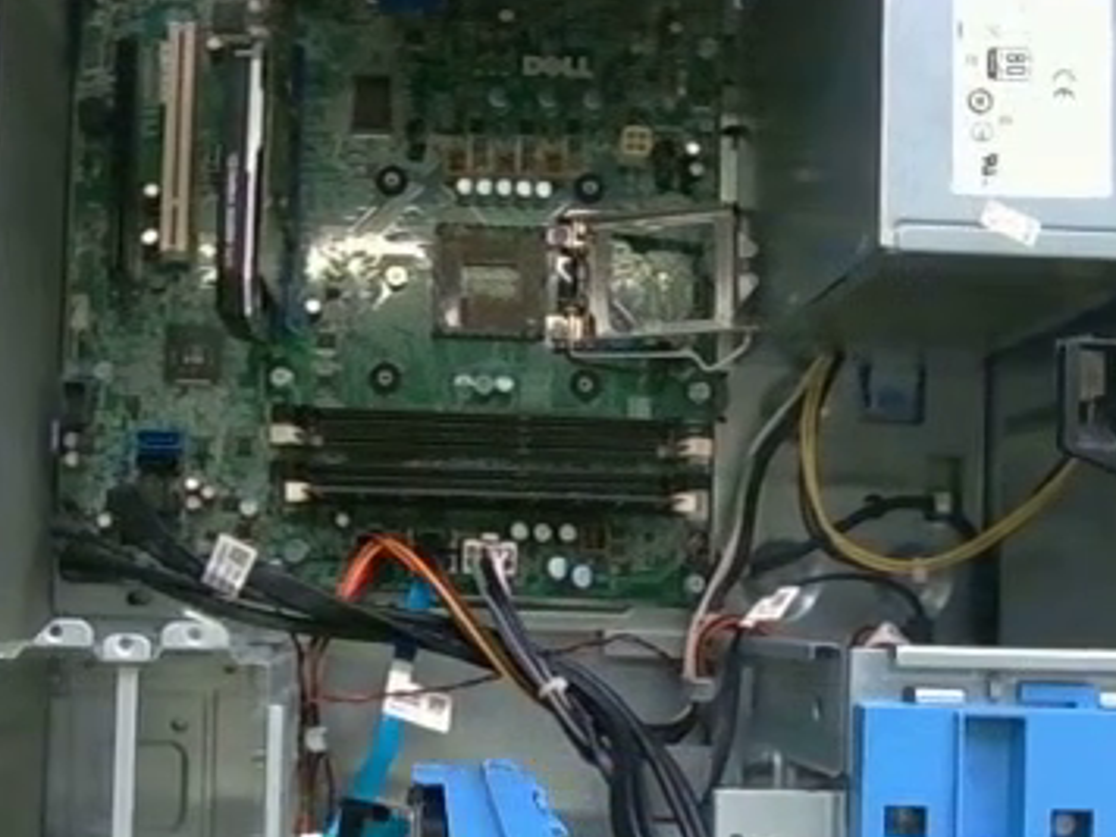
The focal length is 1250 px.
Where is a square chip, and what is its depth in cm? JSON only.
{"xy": [487, 268], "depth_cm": 46.5}
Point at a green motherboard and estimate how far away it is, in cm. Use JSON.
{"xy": [305, 384], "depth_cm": 46.4}
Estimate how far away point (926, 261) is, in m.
0.336
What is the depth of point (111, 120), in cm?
46.2
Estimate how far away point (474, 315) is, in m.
0.463
